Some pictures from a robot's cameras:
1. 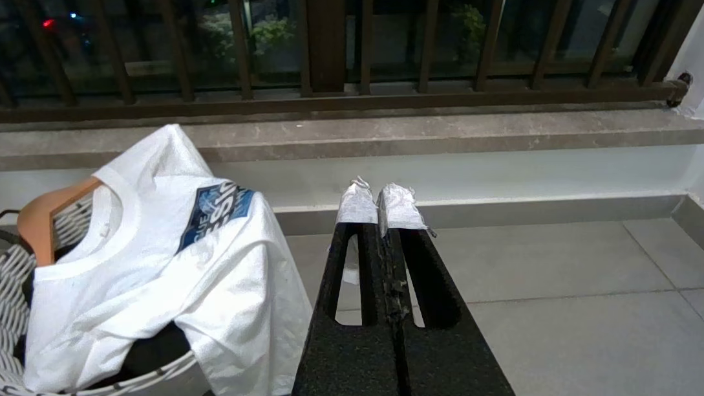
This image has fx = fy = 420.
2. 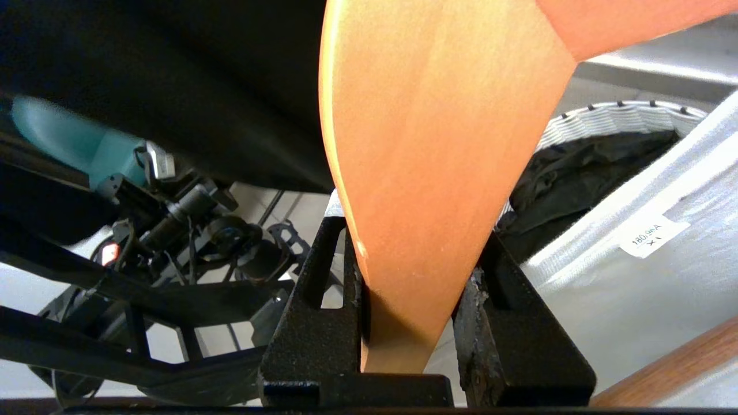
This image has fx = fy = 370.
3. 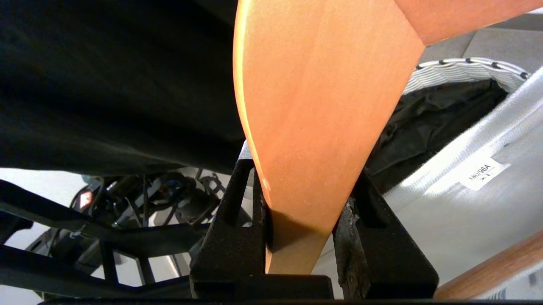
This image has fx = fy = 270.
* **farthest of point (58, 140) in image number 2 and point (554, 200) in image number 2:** Point (58, 140) in image number 2
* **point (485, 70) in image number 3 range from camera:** 0.42 m
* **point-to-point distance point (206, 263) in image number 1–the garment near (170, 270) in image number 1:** 0.05 m
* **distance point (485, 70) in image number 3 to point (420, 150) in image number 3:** 0.16 m
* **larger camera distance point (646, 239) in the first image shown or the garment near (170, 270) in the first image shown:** Point (646, 239) in the first image shown
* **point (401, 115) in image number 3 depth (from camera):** 0.54 m
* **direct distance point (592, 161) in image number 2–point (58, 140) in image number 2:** 1.41 m
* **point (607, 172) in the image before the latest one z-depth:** 0.57 m
